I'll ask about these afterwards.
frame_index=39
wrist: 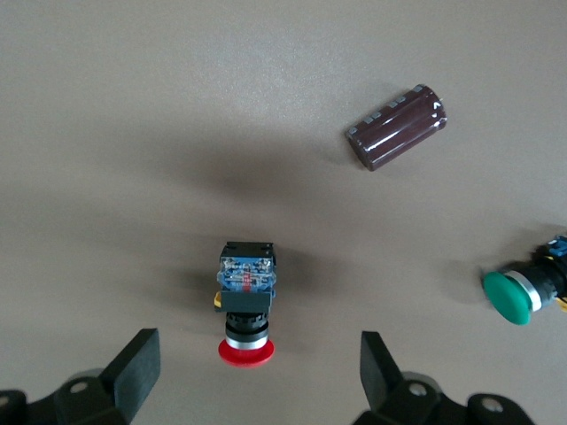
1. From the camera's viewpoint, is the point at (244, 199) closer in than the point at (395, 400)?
nope
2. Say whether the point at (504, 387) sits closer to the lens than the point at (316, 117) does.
nope
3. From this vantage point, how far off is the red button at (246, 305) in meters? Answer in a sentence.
Its depth is about 0.219 meters.
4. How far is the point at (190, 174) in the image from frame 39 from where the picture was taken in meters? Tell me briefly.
0.224 meters or so.
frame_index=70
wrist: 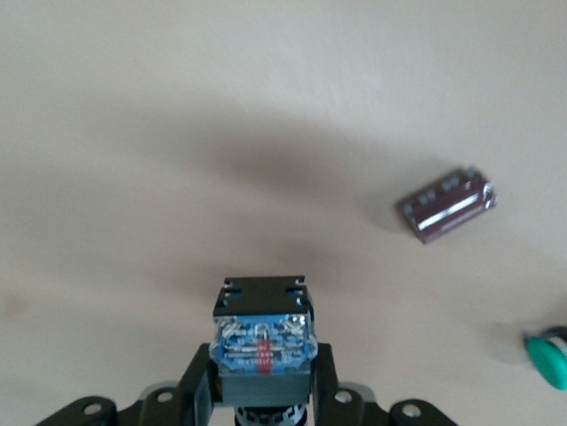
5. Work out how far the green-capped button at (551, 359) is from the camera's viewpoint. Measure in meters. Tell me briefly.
Roughly 0.259 meters.
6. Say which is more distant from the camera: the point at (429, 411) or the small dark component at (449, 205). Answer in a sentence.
The small dark component at (449, 205) is further.
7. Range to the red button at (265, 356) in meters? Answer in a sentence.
It's 0.136 meters away.
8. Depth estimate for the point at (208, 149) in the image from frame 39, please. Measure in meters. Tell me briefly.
Looks like 0.220 meters.
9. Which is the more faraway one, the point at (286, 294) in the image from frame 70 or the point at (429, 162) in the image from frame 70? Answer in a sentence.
It's the point at (429, 162) in the image from frame 70.
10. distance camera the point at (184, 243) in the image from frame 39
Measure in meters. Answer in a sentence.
That's 0.237 meters.
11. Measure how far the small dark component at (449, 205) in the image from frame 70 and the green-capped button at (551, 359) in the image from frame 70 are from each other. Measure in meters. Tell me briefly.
About 0.139 meters, straight-line.
